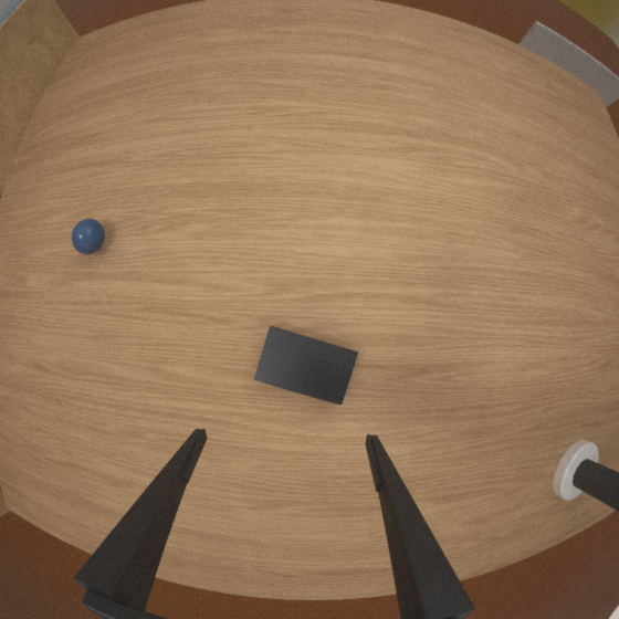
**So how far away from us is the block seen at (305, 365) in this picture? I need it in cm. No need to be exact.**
25 centimetres

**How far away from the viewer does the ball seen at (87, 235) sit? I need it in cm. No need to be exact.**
24 centimetres

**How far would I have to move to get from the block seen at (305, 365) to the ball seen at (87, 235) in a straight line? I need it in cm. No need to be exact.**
25 centimetres

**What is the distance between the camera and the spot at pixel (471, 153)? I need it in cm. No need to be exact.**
30 centimetres

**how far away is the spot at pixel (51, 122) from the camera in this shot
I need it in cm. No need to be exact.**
29 centimetres

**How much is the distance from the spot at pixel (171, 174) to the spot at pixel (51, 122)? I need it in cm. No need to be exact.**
30 centimetres

